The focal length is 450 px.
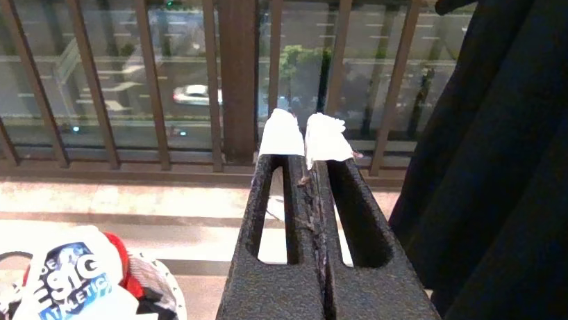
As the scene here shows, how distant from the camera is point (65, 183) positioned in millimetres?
1143

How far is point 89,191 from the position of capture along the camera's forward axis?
113.5cm

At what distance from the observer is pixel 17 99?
1.015m

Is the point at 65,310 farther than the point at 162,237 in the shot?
No

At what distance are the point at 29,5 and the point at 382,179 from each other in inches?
34.55

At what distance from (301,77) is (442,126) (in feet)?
1.553

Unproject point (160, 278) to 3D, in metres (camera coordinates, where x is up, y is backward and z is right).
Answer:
(-0.247, -0.936, -0.261)

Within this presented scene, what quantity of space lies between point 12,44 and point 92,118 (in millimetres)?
239

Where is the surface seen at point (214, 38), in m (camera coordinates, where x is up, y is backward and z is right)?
(0.246, -0.897, -0.142)

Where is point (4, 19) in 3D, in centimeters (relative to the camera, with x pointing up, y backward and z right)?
(27.7, -84.4, -55.1)

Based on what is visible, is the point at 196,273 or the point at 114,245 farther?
the point at 196,273

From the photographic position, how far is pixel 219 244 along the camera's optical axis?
1225 mm

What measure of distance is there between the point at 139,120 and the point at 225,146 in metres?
0.218

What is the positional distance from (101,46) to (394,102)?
0.652 metres

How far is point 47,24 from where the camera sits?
881 mm

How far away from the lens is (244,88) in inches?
39.20

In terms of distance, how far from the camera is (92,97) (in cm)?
98.8

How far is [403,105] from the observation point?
1.038 metres

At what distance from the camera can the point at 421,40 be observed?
0.919m

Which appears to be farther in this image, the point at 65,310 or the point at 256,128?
the point at 256,128

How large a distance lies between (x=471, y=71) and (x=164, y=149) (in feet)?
2.544
